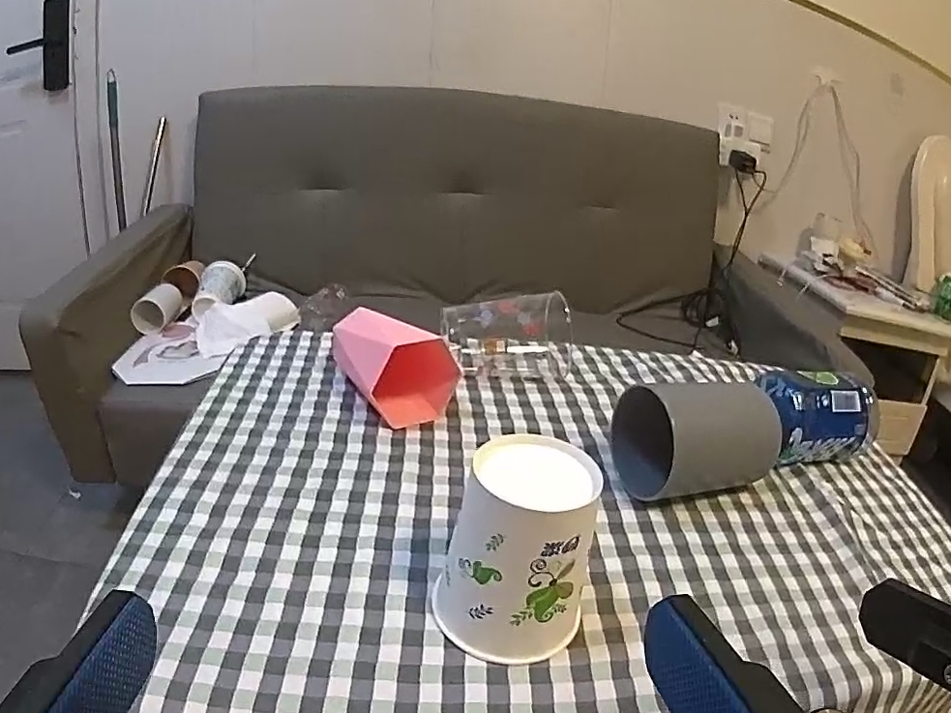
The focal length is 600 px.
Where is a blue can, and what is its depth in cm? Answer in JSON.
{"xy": [826, 414], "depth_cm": 35.5}
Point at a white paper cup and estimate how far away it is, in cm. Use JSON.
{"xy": [509, 588], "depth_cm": 23.0}
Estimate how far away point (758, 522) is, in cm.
33.1
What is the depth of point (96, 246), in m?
1.34
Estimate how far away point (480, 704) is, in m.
0.23
